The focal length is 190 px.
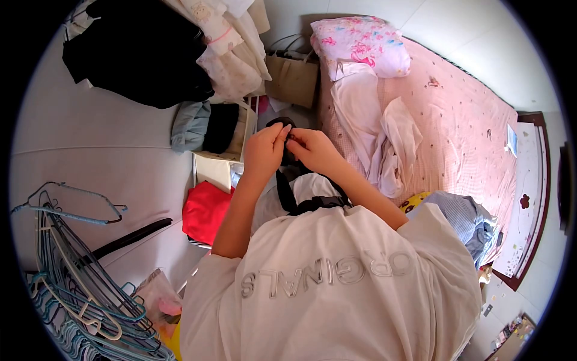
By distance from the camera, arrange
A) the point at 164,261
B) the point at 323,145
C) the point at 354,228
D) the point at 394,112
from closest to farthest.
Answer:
the point at 354,228 < the point at 323,145 < the point at 394,112 < the point at 164,261

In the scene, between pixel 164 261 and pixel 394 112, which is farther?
pixel 164 261

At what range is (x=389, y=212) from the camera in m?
0.296

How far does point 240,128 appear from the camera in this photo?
0.853m

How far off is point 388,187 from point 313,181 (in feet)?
1.210

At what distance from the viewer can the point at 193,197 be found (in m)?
0.893

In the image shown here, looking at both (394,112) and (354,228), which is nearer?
(354,228)

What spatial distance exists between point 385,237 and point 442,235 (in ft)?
0.338

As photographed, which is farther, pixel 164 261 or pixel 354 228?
pixel 164 261

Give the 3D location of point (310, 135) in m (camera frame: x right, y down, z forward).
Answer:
(0.032, -0.085, 0.289)

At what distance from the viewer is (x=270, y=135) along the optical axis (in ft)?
0.909

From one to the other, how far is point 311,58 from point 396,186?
33.96 inches

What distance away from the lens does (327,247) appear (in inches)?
7.88

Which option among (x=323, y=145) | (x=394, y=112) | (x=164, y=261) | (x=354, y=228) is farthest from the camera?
(x=164, y=261)

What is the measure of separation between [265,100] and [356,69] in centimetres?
72.8

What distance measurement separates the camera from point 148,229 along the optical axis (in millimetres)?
634

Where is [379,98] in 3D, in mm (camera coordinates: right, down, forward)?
(391, -394, 668)

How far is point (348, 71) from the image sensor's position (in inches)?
22.72

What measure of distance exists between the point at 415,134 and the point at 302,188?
0.548 m

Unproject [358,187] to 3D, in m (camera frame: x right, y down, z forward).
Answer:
(0.113, -0.001, 0.292)

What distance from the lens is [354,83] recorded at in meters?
0.645

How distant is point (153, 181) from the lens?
0.711m

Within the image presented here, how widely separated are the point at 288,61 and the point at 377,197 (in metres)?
0.966
